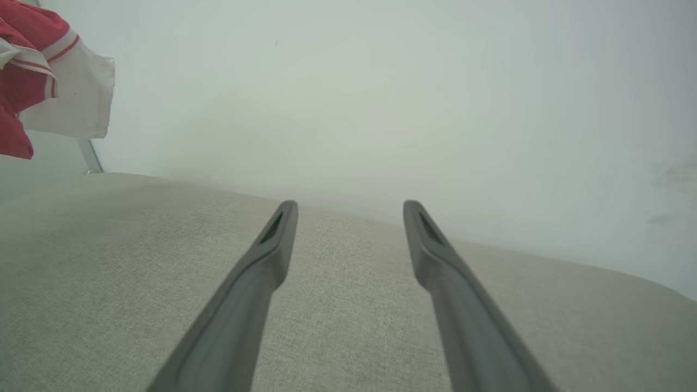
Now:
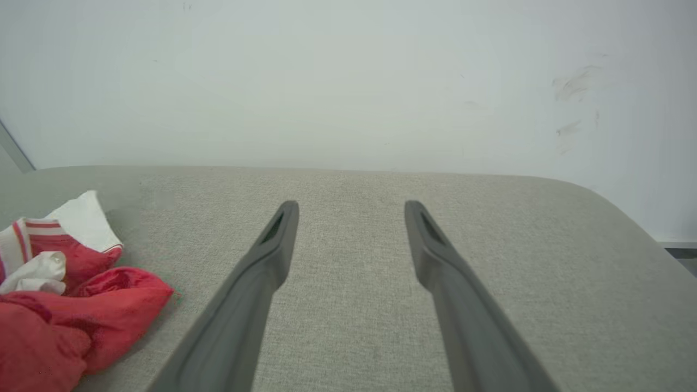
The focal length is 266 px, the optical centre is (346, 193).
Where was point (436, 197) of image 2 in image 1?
[518, 289]
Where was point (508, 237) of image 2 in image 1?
[611, 363]
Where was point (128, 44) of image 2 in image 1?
[213, 70]
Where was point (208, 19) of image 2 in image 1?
[292, 57]
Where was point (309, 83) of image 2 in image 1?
[380, 130]
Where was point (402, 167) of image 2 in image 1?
[462, 229]
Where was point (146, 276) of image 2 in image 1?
hidden
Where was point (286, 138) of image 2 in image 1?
[344, 180]
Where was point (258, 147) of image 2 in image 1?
[315, 183]
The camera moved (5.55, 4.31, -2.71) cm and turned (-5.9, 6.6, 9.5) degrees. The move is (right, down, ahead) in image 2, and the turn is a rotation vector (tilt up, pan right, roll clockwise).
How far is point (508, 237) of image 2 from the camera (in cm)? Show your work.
Match in image 1: (611, 363)
Lens distortion: too large to triangulate
Depth ≈ 30.0 cm
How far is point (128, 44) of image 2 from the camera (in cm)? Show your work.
Match in image 1: (213, 70)
Lens distortion: too large to triangulate
Depth ≈ 52.9 cm
